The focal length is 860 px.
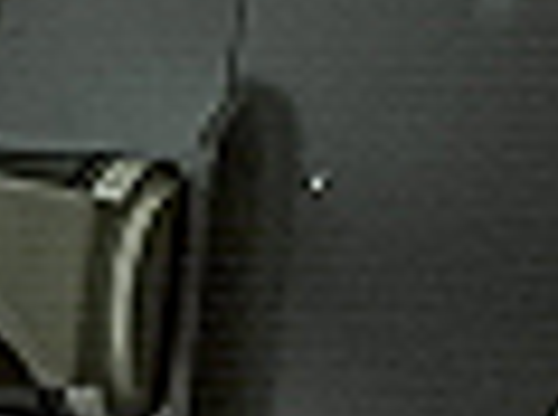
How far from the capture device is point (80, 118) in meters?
0.481

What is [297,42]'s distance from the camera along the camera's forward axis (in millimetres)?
436

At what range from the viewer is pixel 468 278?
39.6 centimetres

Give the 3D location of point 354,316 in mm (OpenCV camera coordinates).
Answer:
(35, 49, 399)

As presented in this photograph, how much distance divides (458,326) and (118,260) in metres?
0.155

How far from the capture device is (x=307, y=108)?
1.400 ft

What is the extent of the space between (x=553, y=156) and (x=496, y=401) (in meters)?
0.116

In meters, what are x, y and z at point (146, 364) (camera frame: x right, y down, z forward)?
(-0.057, 0.067, 0.378)

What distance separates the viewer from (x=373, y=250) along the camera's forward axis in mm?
405

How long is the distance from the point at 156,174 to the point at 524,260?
17.3 cm

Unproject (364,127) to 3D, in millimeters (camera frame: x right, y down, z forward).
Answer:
(42, -40, 420)

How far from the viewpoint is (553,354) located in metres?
0.383

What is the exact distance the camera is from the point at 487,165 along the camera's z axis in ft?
1.333

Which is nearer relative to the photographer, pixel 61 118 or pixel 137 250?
pixel 137 250

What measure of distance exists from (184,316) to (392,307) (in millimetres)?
95

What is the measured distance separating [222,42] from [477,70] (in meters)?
0.140

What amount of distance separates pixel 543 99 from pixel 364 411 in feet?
0.554

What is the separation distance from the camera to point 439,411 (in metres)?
0.386

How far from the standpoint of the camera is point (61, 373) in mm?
355
